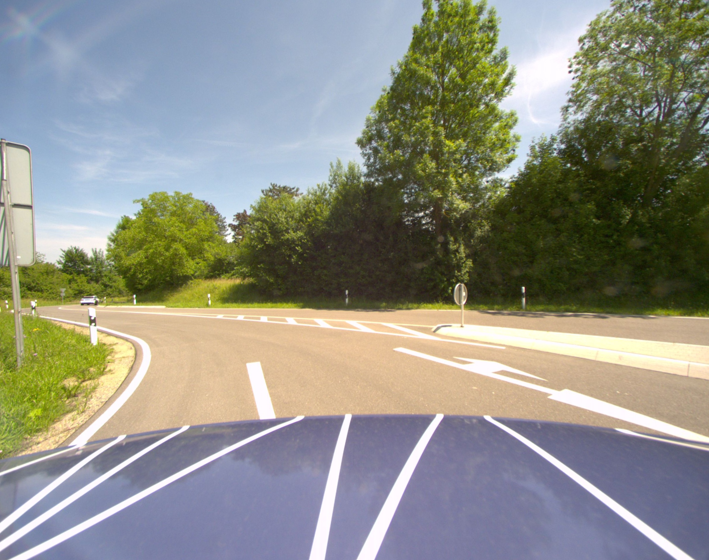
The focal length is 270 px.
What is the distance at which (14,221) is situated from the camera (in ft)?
17.6

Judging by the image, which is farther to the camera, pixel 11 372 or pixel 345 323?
pixel 345 323

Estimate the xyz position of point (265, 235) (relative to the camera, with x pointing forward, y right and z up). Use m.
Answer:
(21.06, -7.03, 3.51)

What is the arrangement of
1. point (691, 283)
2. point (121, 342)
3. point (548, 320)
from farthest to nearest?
point (691, 283) > point (548, 320) > point (121, 342)

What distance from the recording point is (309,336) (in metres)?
8.11

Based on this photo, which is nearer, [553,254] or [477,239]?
[553,254]

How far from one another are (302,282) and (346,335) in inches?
538

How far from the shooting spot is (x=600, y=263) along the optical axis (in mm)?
12879

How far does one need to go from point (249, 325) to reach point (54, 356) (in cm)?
540

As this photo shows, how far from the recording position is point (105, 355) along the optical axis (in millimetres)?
6558

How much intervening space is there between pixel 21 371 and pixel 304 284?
639 inches

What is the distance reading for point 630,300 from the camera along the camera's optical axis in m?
12.4

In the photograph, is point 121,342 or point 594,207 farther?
point 594,207

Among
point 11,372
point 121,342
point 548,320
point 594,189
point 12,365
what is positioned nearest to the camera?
point 11,372

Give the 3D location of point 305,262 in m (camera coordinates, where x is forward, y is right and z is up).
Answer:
(21.06, -3.85, 1.38)

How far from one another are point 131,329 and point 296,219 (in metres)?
16.4

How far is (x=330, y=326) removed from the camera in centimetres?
997

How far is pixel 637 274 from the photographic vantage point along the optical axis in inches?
480

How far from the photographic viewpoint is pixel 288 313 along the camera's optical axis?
14816 mm

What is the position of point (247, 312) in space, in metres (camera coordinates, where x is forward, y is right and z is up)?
(15.99, -6.40, -1.94)

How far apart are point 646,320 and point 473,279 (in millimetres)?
7010

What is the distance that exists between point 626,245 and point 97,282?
85.6m

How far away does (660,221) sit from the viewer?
11511mm
